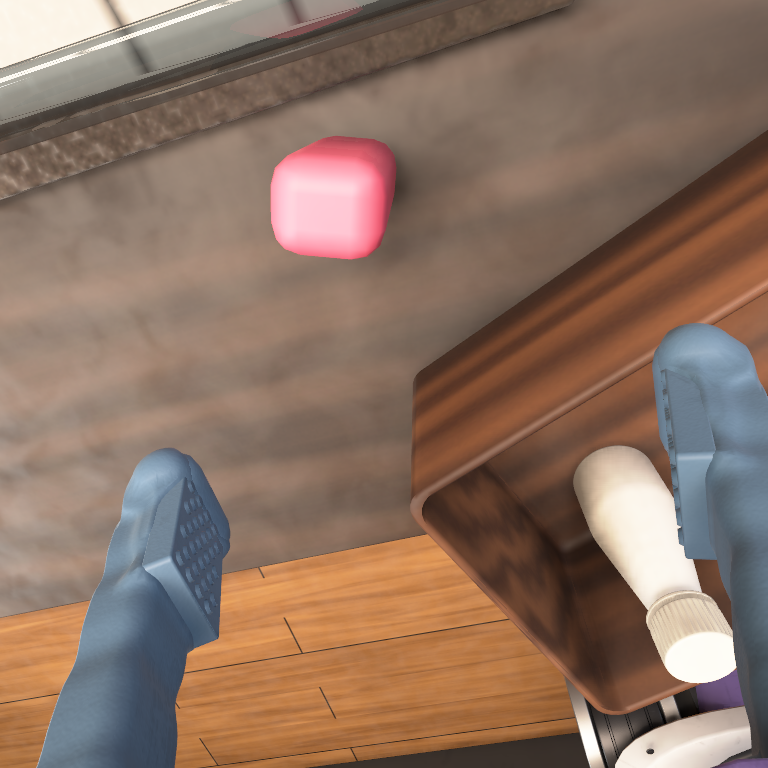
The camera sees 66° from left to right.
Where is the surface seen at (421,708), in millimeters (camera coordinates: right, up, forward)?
(99, -855, 1550)

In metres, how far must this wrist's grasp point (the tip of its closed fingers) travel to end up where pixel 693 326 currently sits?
0.061

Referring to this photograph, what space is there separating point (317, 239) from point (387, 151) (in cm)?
7.0

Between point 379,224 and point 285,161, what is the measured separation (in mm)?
32

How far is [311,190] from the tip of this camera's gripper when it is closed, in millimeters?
79

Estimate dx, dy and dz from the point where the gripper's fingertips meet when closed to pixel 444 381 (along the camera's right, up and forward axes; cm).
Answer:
(1.8, 1.4, 11.8)

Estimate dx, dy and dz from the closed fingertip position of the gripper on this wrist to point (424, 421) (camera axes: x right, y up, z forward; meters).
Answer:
(0.008, -0.002, 0.101)

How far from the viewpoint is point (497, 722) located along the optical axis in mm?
1559

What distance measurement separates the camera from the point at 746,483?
3.22 inches

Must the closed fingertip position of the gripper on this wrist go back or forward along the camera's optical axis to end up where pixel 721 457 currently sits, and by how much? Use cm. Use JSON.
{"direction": "back", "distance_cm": 4.8}

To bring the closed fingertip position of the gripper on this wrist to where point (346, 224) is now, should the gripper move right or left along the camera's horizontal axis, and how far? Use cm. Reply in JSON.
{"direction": "left", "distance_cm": 1.9}

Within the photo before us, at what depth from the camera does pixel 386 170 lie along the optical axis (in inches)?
7.24

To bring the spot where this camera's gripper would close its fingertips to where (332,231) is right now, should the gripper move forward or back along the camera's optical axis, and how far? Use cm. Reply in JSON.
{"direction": "forward", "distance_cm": 3.5}

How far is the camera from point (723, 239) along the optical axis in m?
0.189

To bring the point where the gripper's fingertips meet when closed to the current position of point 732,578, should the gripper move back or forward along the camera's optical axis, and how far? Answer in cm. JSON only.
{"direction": "back", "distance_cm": 6.3}

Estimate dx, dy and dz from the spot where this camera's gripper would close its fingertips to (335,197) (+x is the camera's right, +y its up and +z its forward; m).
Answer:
(-0.022, 0.066, 0.030)

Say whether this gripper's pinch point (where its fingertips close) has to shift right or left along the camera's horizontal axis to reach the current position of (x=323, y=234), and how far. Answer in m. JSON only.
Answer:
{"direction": "left", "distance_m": 0.026}

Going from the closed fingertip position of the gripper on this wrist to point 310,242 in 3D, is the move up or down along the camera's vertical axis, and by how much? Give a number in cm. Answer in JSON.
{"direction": "up", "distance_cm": 5.5}

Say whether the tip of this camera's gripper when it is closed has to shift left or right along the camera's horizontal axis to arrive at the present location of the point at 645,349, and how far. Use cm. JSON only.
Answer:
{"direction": "right", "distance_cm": 6.8}

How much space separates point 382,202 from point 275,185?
31 mm
